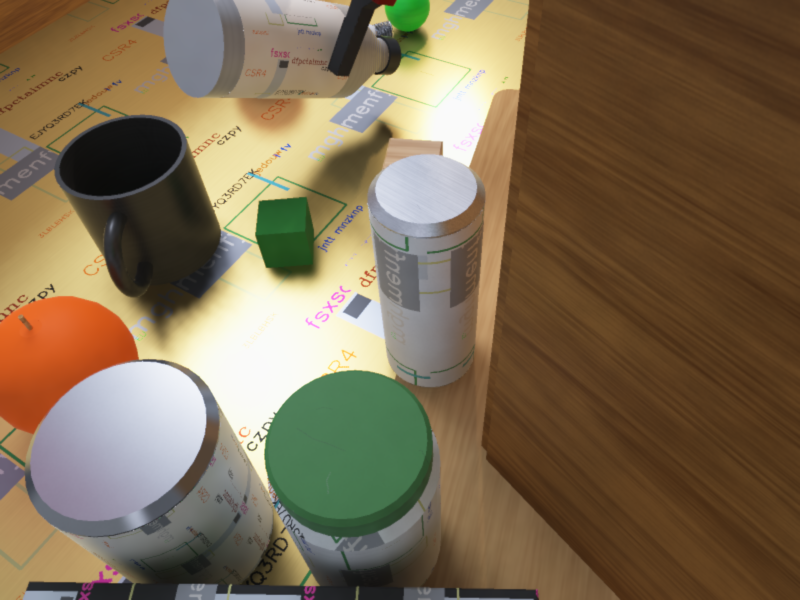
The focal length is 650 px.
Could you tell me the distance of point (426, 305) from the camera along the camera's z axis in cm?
31.1

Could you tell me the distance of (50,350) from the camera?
32.4 centimetres

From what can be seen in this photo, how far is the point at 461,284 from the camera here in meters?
0.31

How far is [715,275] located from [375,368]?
257mm

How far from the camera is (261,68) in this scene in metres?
0.41

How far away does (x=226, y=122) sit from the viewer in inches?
21.50

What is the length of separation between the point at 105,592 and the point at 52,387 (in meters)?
0.12

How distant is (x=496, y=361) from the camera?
28.1 centimetres

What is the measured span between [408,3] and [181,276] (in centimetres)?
33.1

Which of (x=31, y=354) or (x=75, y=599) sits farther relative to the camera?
(x=31, y=354)

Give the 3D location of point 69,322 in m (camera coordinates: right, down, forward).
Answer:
(-0.171, 0.012, 0.334)

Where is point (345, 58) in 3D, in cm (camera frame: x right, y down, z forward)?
(-3.7, -16.3, 43.6)

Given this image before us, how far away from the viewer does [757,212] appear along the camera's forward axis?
13.4cm

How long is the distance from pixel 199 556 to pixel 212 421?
0.206ft

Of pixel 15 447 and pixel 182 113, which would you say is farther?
pixel 182 113

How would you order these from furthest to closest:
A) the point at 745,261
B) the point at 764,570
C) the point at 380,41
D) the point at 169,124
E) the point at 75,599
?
1. the point at 380,41
2. the point at 169,124
3. the point at 75,599
4. the point at 764,570
5. the point at 745,261

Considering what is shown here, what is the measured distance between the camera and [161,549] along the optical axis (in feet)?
0.81
